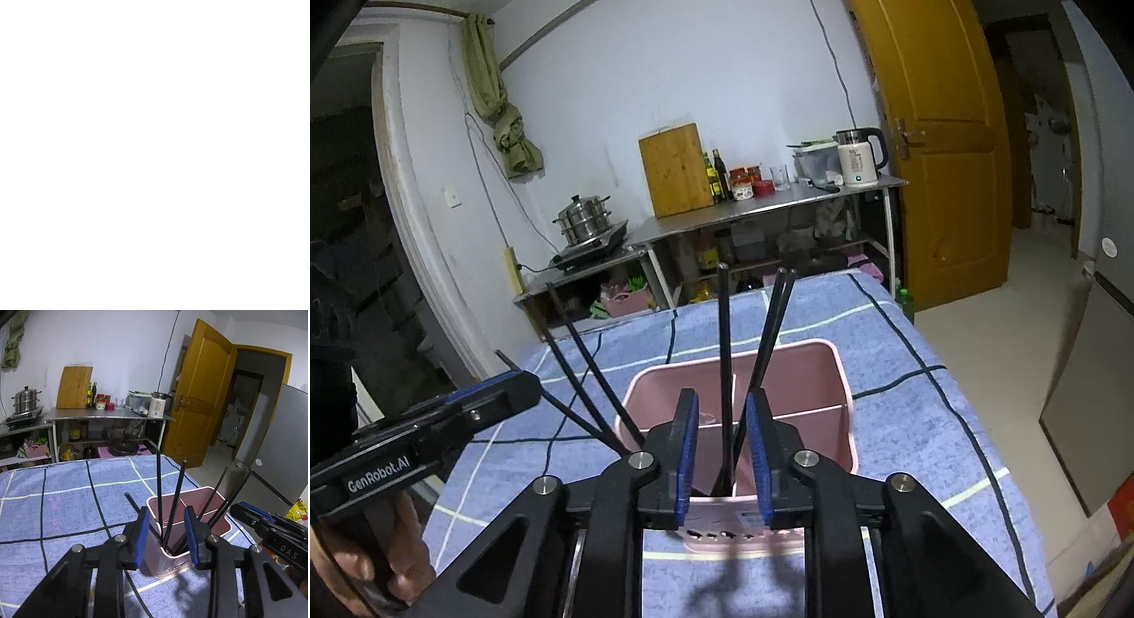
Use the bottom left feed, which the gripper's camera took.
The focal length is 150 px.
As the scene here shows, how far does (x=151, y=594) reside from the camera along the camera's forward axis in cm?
18.3

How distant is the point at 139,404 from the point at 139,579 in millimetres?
1436

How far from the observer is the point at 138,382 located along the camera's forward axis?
1447mm

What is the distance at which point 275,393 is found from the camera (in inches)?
67.97

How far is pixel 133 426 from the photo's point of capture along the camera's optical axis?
4.972 ft

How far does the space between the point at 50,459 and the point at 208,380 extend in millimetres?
1806

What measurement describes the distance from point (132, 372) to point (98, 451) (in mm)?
923

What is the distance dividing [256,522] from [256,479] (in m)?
1.065

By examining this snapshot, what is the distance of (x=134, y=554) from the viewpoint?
6.7 cm

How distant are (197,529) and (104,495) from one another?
0.345 m

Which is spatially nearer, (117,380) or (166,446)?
(117,380)

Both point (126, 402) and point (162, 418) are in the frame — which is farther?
point (126, 402)

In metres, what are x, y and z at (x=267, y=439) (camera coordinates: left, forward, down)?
(-0.824, 0.827, -0.192)

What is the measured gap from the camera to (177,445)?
1.721m

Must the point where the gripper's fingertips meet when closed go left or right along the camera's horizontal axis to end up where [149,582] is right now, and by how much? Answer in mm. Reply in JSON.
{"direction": "left", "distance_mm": 24}

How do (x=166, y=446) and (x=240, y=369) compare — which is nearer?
(x=166, y=446)

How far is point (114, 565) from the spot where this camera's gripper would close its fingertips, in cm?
7.9

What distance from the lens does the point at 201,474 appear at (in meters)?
2.014

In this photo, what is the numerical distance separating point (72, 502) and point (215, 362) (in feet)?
6.069

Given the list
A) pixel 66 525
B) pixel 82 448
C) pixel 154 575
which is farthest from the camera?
pixel 82 448

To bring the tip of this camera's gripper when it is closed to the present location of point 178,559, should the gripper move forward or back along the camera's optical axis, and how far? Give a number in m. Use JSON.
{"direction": "forward", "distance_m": 0.050}

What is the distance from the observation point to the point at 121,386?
138.7 centimetres

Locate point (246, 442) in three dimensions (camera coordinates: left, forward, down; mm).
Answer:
(-1855, 2522, -461)

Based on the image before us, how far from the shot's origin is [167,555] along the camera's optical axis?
0.168m

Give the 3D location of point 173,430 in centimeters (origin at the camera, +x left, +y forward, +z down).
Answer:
(-20.9, 157.4, -36.9)

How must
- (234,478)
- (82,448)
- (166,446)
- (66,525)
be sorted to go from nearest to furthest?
(66,525), (82,448), (166,446), (234,478)

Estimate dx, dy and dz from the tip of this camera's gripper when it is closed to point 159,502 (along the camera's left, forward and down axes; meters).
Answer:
(0.004, 0.042, 0.003)
